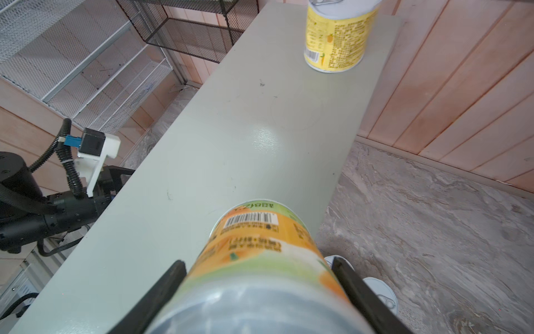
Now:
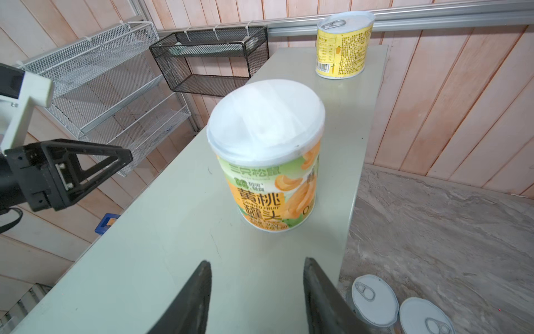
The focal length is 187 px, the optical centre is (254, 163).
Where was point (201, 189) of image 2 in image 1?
[158, 219]
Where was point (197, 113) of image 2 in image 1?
[182, 62]
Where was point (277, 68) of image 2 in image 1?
[260, 41]
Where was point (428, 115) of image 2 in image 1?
[436, 95]
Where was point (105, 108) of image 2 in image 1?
[71, 65]
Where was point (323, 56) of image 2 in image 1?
[312, 41]
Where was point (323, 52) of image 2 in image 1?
[312, 37]
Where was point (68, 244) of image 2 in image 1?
hidden
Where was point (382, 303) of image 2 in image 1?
hidden
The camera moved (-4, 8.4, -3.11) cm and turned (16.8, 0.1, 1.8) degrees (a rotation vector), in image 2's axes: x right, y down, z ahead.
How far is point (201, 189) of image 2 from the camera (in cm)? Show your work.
Same point in image 1: (158, 219)
Lens distortion: small
Without the rotation = (158, 219) rotated by (-16.8, -0.1, -1.8) degrees = (146, 290)
Disparity in y = 290 − 189 = 101 px
Pixels from centre = 290 − 163 = 127 px
Depth = (focal length × move down − pixels from centre × move ahead) / disparity = (187 × 8.4 − 127 × (-3.11)) / 101 = (1570.8 − (-394.97)) / 101 = 1965.77 / 101 = 19.5 cm
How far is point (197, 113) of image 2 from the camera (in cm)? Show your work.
Same point in image 1: (182, 62)
Lens distortion: small, but non-square pixels can throw off triangulation
Estimated depth ≈ 88.8 cm
